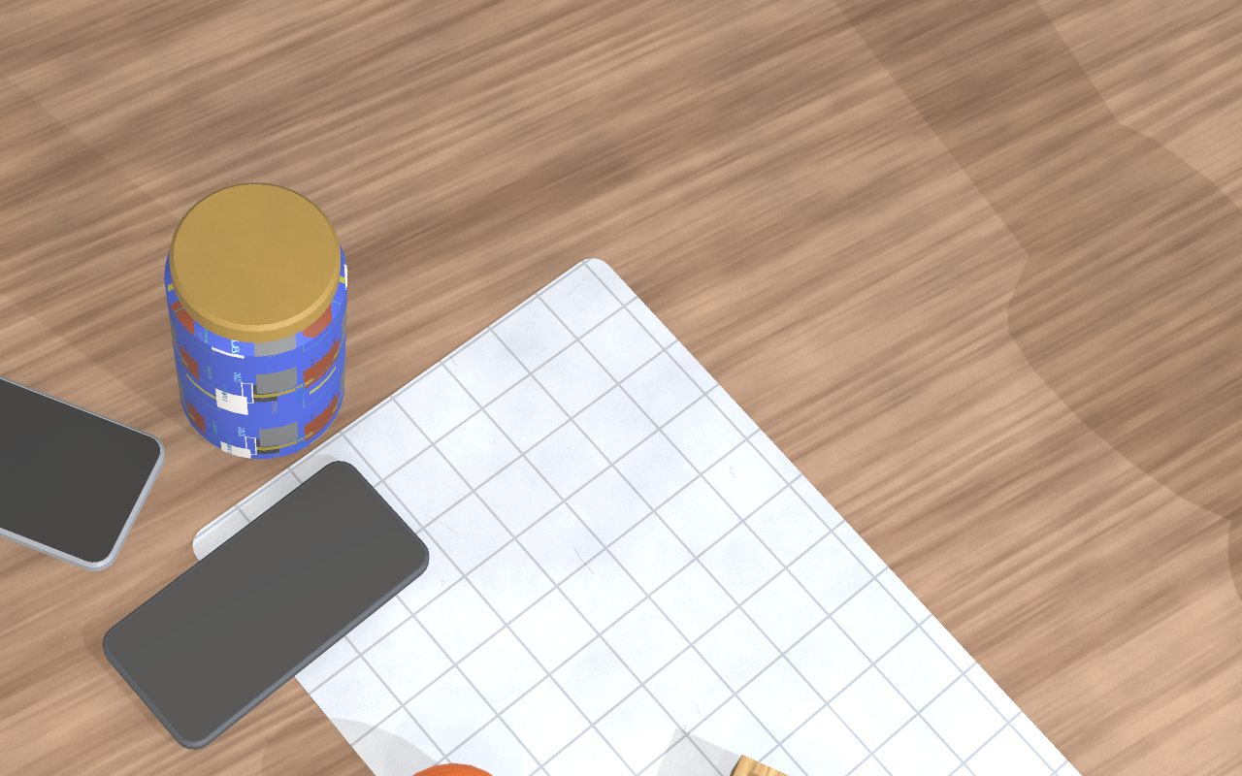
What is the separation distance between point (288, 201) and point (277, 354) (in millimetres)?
69

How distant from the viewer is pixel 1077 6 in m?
1.235

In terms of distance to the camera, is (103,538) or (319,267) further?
(103,538)

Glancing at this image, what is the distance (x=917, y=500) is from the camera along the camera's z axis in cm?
108.9

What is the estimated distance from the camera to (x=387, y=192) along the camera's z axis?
3.691ft

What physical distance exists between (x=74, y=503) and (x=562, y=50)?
0.366m

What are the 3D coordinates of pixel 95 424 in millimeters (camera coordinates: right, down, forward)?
(-255, 18, 1040)

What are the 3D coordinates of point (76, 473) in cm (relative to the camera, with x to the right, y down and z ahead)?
(-26.1, 4.1, 102.8)

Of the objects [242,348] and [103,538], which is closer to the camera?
[242,348]

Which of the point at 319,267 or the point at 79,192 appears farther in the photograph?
the point at 79,192

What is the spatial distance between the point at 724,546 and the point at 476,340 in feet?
0.539

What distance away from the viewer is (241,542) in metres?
1.023

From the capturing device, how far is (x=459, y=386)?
108.1 centimetres

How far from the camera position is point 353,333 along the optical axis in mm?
1088

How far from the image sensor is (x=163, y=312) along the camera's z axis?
1079 millimetres

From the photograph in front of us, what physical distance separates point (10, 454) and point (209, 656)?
14.1 centimetres

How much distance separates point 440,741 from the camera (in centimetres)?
100.3

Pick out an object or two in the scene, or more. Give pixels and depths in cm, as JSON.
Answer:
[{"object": "phone", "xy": [265, 604], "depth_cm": 101.1}]
